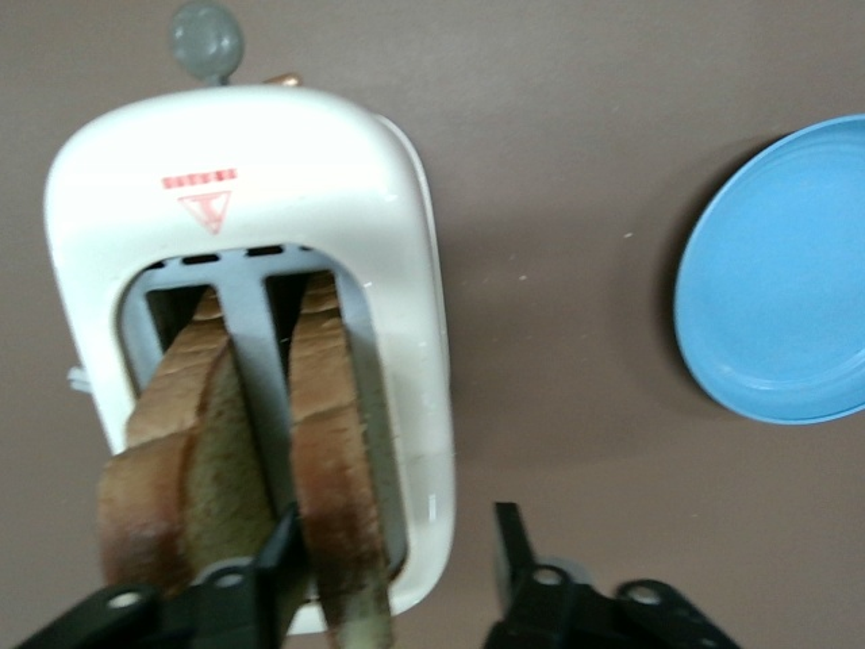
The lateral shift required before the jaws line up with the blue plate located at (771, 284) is 233 mm right.
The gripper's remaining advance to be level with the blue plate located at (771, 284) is 190 mm.
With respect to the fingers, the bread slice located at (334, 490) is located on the left.
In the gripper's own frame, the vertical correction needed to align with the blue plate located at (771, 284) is 77 mm up.
